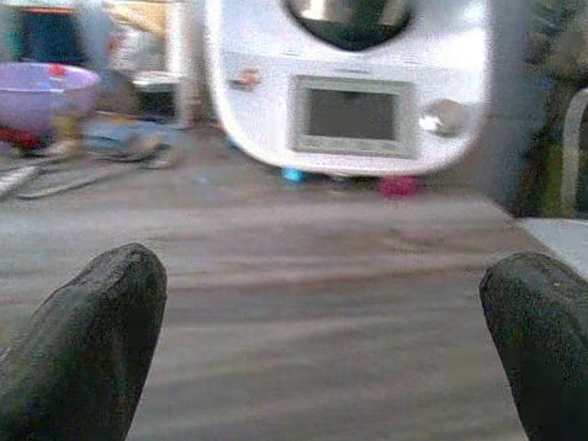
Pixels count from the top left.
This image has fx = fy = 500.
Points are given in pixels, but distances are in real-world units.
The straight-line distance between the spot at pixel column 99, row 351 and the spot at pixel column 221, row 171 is 44.1 cm.
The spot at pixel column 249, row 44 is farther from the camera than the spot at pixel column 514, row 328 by 42.4 cm.
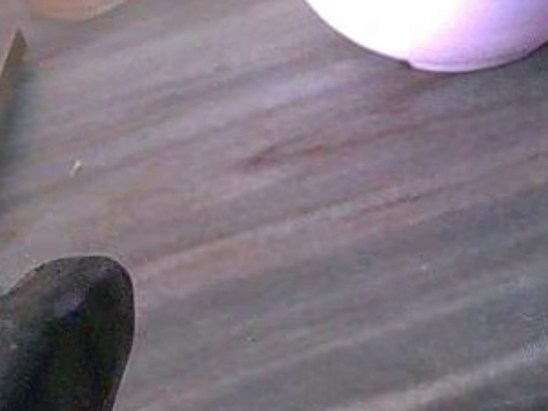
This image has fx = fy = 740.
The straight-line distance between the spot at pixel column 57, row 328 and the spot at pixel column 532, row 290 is 13.2 cm.
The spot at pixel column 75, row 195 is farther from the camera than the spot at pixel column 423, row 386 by 9.2 cm.
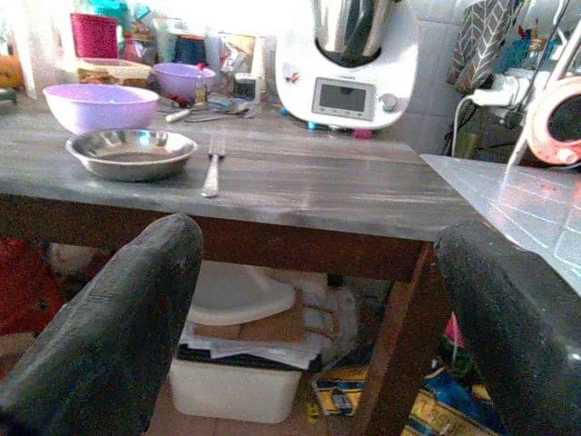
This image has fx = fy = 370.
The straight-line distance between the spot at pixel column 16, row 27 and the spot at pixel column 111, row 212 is 42.9 cm.
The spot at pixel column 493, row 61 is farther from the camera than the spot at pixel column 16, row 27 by 20.0 cm.
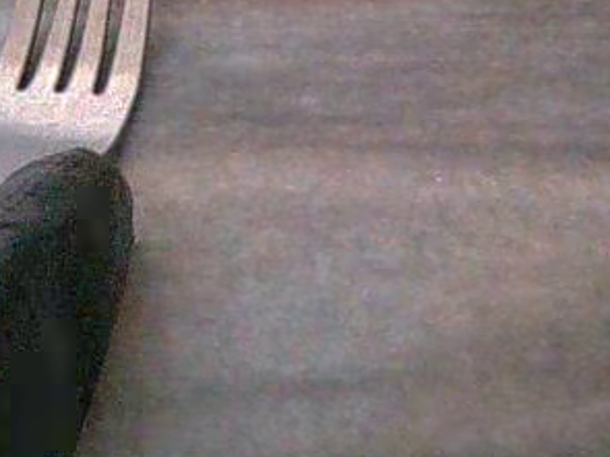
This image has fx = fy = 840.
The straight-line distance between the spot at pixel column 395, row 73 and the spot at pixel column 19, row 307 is 6.2 cm.
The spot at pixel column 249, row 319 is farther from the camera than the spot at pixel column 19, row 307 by 2.1 cm.
